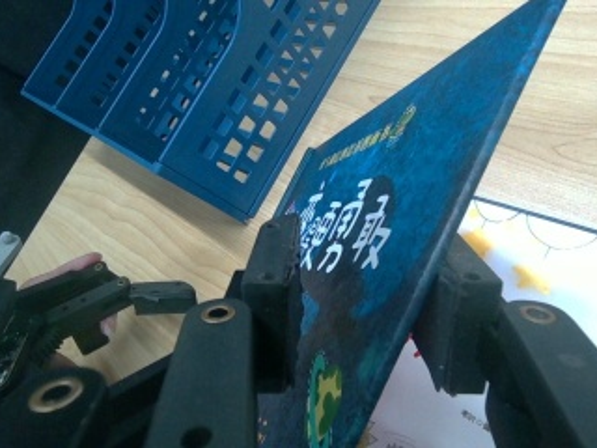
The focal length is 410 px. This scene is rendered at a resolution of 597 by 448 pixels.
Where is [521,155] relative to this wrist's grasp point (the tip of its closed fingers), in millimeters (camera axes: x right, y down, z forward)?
(110, -44, 108)

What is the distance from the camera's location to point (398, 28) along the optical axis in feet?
0.977

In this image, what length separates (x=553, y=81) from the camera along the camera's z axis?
225mm

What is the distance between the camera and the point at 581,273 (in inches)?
7.34

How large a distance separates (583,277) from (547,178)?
0.055 m

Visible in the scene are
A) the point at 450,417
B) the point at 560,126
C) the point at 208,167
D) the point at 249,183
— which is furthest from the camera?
the point at 249,183

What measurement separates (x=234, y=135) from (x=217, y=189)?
1.47 inches

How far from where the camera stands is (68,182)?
46.8 centimetres

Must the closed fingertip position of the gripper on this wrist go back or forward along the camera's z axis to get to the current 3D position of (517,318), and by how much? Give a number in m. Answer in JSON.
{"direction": "back", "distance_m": 0.045}

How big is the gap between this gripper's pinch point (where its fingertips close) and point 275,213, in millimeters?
184

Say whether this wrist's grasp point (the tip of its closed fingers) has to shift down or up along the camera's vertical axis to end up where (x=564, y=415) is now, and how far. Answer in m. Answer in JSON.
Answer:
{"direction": "down", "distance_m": 0.017}

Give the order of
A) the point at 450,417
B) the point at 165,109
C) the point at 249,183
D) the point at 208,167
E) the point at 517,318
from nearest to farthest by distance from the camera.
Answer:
the point at 517,318
the point at 450,417
the point at 208,167
the point at 249,183
the point at 165,109

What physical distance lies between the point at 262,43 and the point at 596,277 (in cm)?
22.8

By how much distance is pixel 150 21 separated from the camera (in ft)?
1.198

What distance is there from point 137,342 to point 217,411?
0.995 ft

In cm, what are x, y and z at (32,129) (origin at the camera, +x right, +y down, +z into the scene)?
(-66.1, -23.5, 103.5)

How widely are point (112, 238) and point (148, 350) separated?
0.413 ft

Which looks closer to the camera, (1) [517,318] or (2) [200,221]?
(1) [517,318]

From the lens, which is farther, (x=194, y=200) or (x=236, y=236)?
(x=194, y=200)

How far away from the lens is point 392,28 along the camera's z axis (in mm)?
301

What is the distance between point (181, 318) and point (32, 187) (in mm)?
984

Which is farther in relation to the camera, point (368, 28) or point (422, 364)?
point (368, 28)

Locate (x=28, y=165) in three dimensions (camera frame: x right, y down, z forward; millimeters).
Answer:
(-679, -149, 1051)

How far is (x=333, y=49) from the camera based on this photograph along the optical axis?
302 mm

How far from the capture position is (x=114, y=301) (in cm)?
26.3

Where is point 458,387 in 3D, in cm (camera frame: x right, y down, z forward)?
(3.0, 3.1, 7.5)

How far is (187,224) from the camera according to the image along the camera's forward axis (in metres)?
0.341
